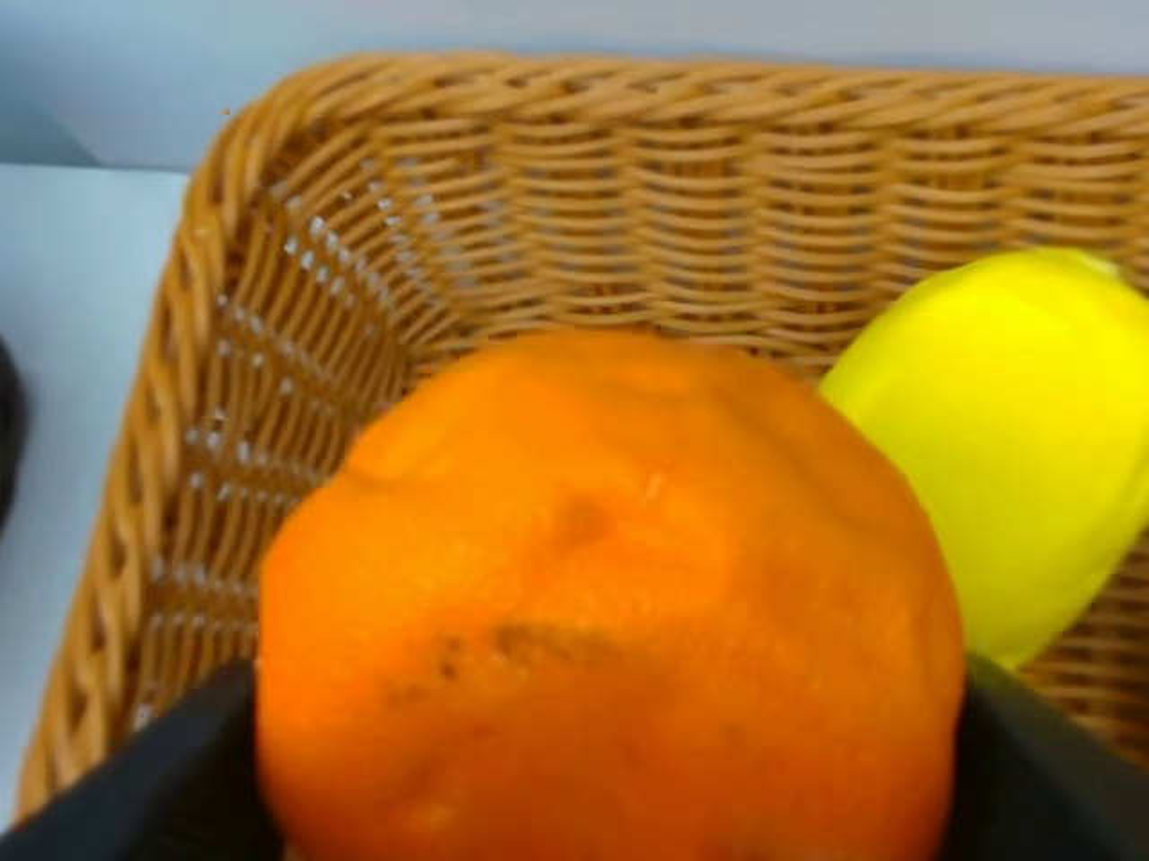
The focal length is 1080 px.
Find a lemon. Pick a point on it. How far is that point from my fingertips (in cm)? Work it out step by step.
Where the fingertips would meet: pixel (616, 716), depth ≈ 12.0 cm
Lemon: pixel (1015, 433), depth ≈ 17.4 cm
Ahead = object depth − fingertip depth = 17.4 − 12.0 = 5.4 cm
Right of the fingertips ≈ 6.6 cm
Down from the fingertips ≈ -3.2 cm
Total distance = √(ahead² + right² + down²) = √(5.4² + 6.6² + (-3.2)²) = 9.1 cm
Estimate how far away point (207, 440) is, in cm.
20.0
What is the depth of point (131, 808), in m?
0.095
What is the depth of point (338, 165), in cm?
22.0
